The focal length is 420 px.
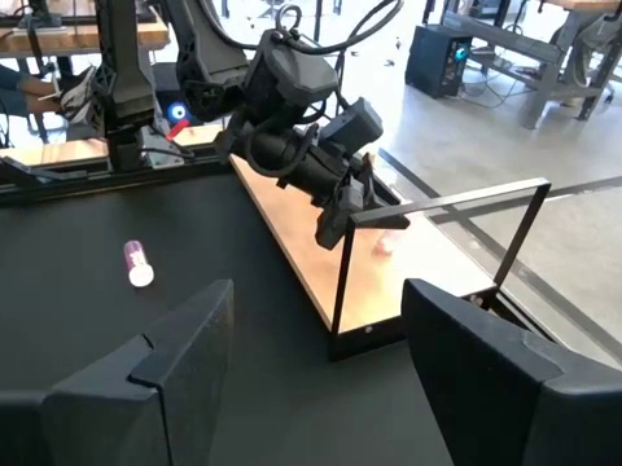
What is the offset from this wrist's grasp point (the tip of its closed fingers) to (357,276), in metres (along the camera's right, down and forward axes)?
(0.045, 0.029, 0.355)

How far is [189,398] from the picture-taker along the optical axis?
7.2cm

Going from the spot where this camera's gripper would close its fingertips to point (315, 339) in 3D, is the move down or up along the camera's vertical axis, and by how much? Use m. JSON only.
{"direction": "down", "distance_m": 0.094}

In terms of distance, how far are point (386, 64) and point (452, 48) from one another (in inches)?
34.47

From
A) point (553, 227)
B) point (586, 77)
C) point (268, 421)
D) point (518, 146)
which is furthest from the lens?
point (586, 77)

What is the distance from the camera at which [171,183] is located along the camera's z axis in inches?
26.28

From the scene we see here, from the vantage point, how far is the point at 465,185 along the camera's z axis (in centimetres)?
242.7

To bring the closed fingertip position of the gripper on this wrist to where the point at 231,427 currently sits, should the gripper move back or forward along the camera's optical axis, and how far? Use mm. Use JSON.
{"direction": "forward", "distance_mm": 251}

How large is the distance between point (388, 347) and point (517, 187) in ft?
0.655

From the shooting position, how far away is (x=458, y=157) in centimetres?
270.2

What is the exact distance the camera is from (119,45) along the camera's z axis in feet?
1.713

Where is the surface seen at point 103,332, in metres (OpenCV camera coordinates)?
(-0.215, 0.103, 0.425)

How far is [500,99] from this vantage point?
140.01 inches

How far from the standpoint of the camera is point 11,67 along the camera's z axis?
179.2 centimetres

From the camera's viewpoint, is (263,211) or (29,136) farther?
(29,136)

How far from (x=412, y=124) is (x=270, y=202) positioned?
2.735 meters

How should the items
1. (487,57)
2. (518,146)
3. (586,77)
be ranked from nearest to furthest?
(518,146) → (586,77) → (487,57)

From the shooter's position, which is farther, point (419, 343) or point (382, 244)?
point (382, 244)

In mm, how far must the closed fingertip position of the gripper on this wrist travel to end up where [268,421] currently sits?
300

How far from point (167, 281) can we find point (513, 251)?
380 mm

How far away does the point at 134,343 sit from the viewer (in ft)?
0.235

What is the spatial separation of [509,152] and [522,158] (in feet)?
0.343

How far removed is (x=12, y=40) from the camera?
128.8 cm

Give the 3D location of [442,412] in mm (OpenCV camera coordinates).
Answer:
(27, 37, 89)

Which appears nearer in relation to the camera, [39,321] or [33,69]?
[39,321]

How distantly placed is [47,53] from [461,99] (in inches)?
121.85

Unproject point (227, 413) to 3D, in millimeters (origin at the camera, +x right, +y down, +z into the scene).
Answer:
(-74, 160, 370)
